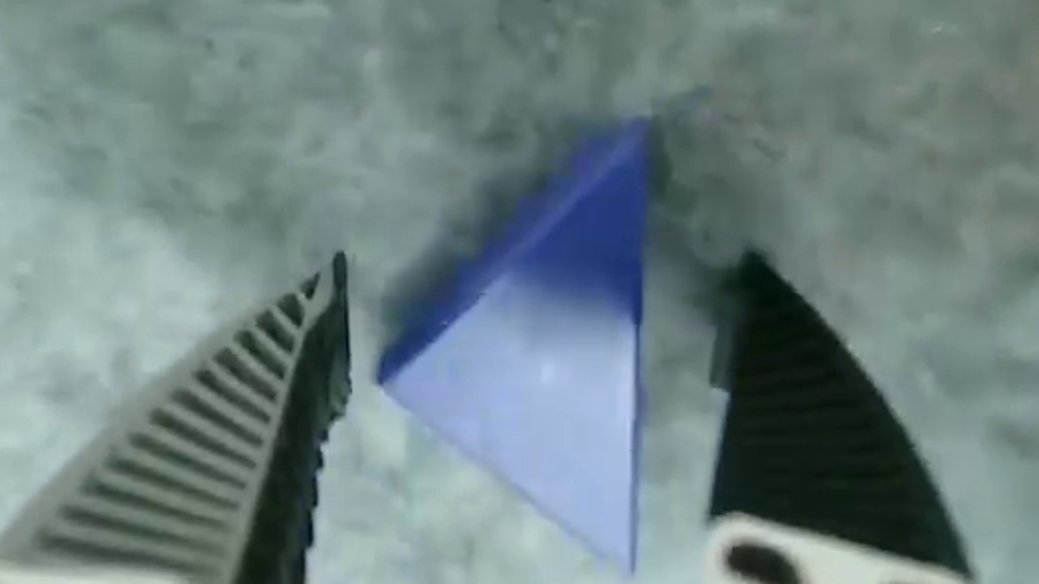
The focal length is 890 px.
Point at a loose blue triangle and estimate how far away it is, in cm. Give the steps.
Position in the image: (547, 365)
Opposite edges: (397, 337), (641, 346)
Apparent size = √((641 − 397)² + (346 − 337)²) = 244 px
Actual size ≈ 3.5 cm
Depth = focal length × actual size ÷ apparent size = 890 × 3.5 ÷ 244 = 12.8 cm
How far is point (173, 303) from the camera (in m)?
0.13
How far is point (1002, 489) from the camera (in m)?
0.14
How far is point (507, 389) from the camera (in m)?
0.12
